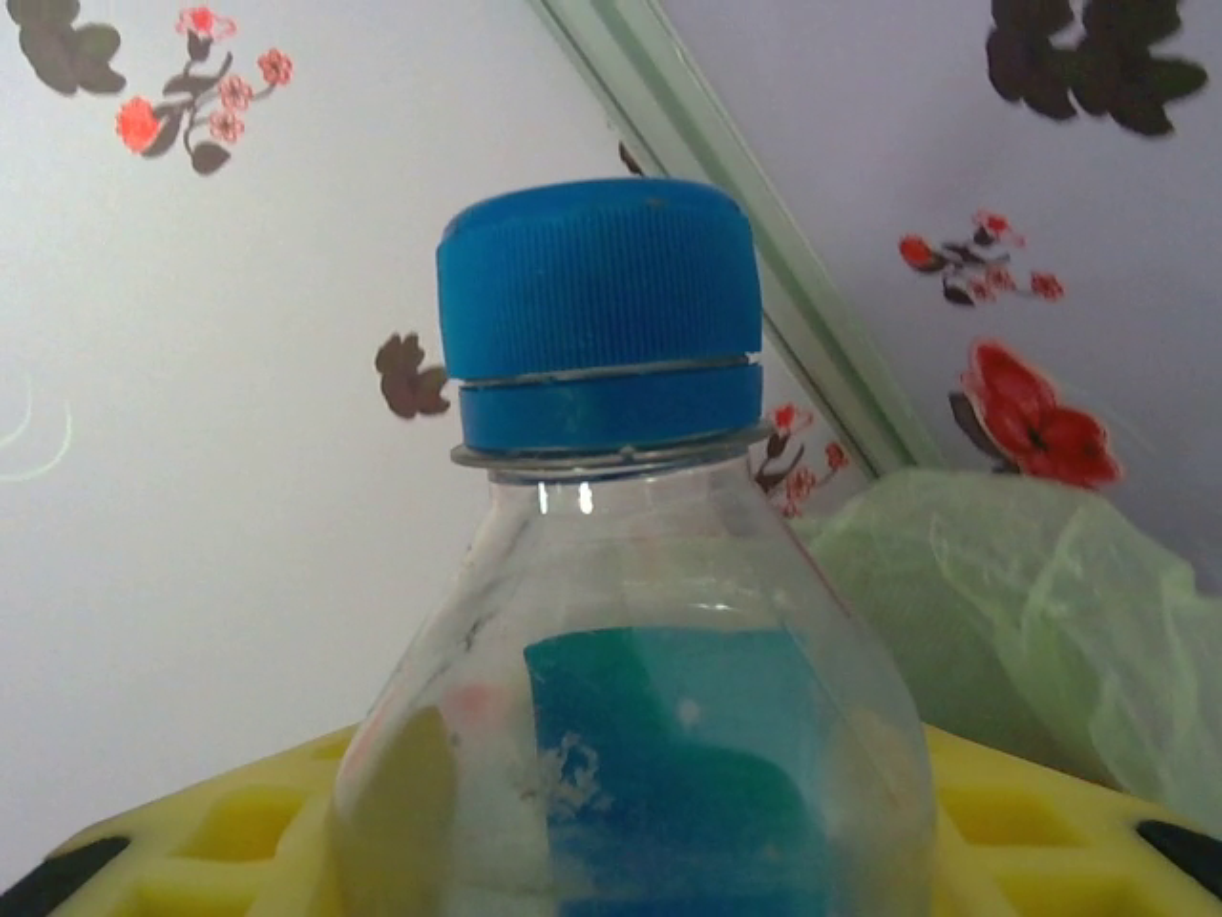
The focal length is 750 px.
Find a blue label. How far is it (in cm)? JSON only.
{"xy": [680, 736], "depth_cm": 6.0}
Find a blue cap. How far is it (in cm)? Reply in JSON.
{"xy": [600, 300], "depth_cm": 6.8}
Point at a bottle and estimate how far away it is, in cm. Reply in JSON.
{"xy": [642, 721], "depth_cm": 6.1}
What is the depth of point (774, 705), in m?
0.06
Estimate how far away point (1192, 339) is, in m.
0.23
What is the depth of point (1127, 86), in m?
0.18
